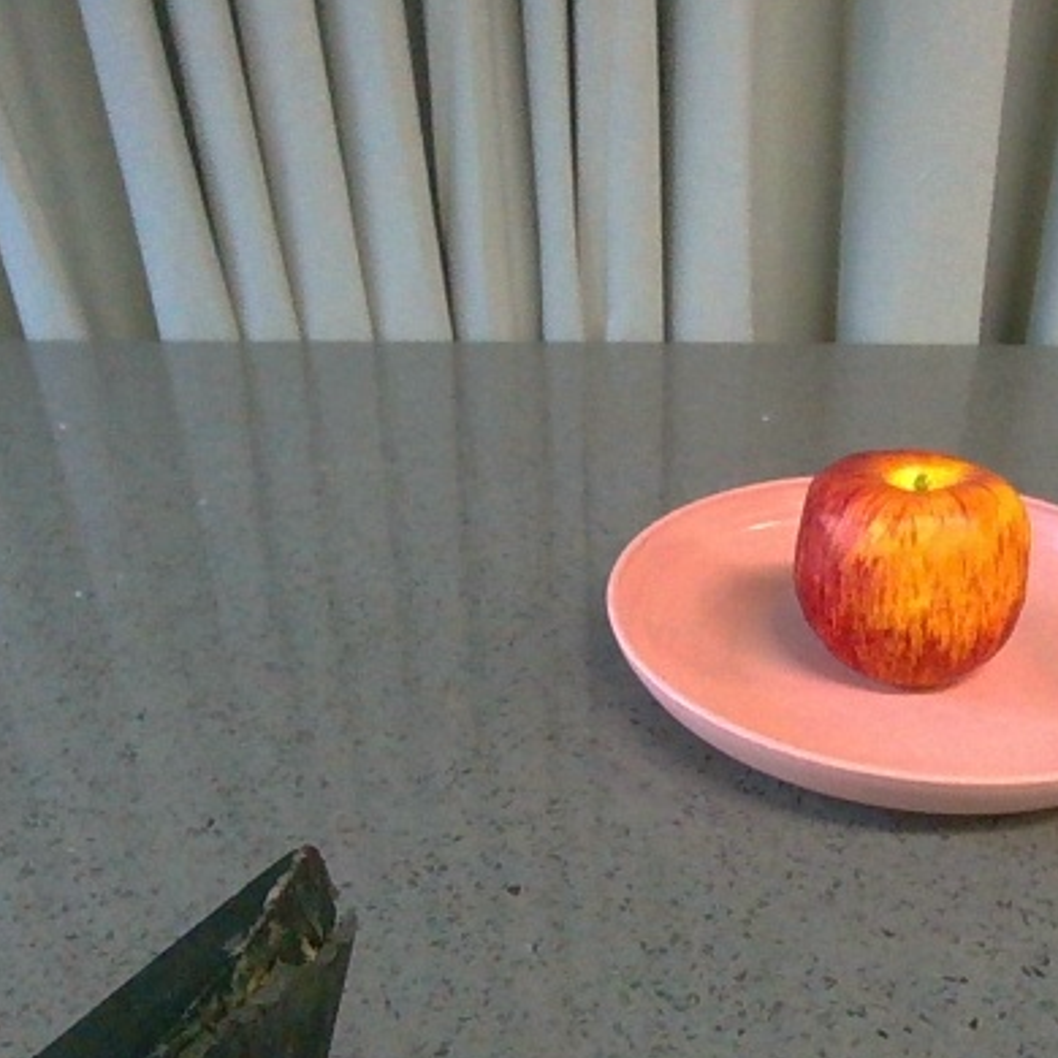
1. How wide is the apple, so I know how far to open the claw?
Something like 6.8 centimeters.
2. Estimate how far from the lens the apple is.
That's 30.2 centimeters.
